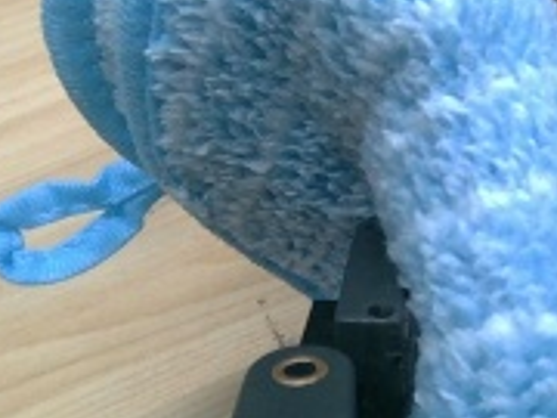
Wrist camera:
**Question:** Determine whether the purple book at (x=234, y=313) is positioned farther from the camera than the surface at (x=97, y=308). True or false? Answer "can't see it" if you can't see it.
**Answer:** can't see it

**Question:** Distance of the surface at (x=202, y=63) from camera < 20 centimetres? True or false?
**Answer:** true

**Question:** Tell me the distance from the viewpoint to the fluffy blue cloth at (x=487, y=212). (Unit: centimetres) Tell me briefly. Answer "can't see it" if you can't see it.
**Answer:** Maybe 7.0 centimetres.

